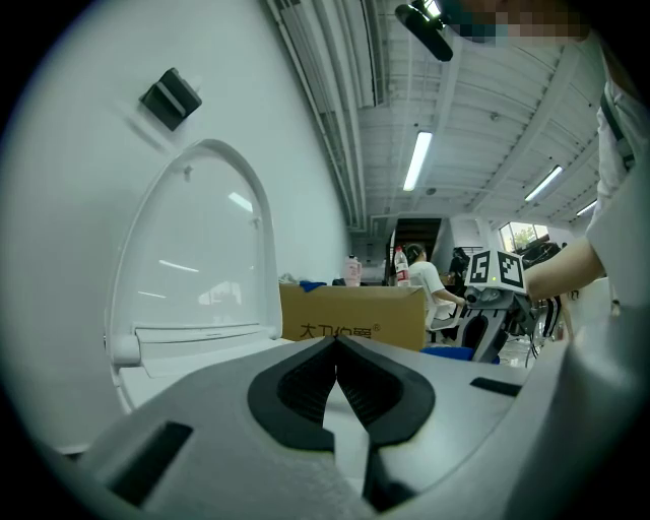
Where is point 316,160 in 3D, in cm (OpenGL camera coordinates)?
(-13.7, 117.4, -163.0)

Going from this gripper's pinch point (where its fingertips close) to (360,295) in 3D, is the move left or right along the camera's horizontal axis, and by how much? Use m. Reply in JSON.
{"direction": "right", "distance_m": 0.137}

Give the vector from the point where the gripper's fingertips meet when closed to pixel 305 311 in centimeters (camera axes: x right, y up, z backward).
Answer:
(-11.9, -19.8, -61.6)

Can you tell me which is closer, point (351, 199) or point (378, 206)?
point (351, 199)

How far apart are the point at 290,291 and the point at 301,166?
1.115m

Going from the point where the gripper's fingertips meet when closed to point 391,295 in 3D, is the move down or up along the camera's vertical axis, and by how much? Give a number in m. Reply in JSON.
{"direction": "down", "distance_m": 0.103}

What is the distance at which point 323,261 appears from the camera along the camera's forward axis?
73.11 inches

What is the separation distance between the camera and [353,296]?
0.684m

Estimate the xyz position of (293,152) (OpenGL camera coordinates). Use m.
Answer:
(-0.283, 0.870, -1.081)

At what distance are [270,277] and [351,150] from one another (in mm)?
2136

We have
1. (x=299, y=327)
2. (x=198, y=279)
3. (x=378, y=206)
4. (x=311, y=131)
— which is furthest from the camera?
(x=378, y=206)

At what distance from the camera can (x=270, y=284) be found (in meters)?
0.455

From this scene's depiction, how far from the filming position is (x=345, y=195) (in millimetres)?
2762

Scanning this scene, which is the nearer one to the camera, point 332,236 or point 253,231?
point 253,231

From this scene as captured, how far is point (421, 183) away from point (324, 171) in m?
1.953

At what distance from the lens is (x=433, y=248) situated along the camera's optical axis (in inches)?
160.33

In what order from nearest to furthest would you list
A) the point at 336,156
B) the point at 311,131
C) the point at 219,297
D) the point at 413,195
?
the point at 219,297 < the point at 311,131 < the point at 336,156 < the point at 413,195

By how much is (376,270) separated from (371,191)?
6.532ft

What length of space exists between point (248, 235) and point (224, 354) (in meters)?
0.334

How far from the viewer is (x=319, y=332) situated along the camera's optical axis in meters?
0.690

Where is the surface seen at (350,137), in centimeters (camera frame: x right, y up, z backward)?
(29.2, 156.7, -164.8)

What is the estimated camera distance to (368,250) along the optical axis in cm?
410.2

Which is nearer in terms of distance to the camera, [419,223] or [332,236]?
[332,236]

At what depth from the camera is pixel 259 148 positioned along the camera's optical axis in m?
0.704

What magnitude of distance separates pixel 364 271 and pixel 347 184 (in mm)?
2275

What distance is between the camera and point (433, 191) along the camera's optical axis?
2434mm

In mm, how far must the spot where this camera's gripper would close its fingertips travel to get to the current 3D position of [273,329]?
366
